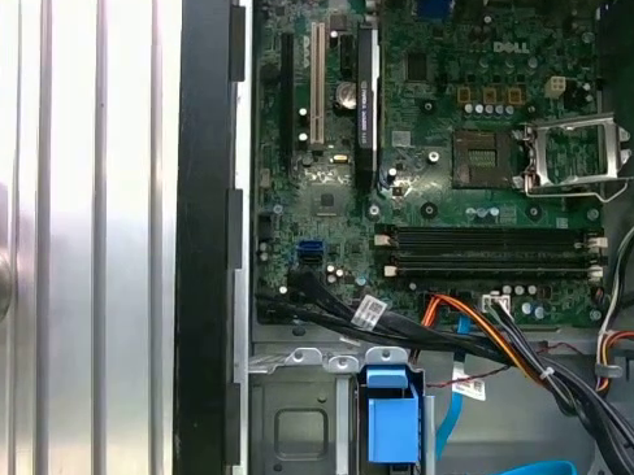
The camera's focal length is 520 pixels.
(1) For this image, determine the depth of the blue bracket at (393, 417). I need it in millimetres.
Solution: 213 mm
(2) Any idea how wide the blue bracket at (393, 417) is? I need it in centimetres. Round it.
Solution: 2 cm
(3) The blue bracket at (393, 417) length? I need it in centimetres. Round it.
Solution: 4 cm
